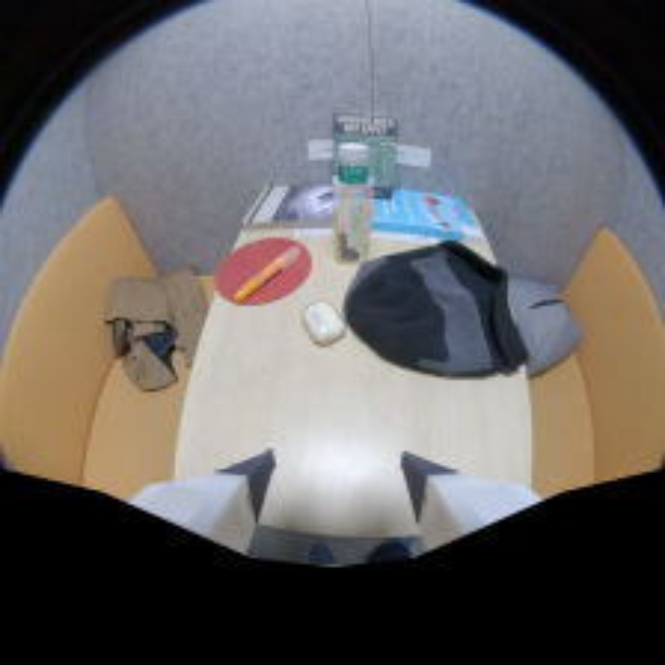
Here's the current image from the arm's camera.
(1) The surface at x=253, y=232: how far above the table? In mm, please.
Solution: Roughly 0 millimetres
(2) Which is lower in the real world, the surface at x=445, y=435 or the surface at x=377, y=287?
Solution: The surface at x=445, y=435
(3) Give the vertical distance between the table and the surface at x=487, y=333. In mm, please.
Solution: Roughly 31 millimetres
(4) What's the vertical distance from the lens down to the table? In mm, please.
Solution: Roughly 286 millimetres
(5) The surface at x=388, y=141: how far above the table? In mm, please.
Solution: Roughly 164 millimetres
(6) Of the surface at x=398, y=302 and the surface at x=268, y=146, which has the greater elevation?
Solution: The surface at x=268, y=146
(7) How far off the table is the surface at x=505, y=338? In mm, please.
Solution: Roughly 43 millimetres
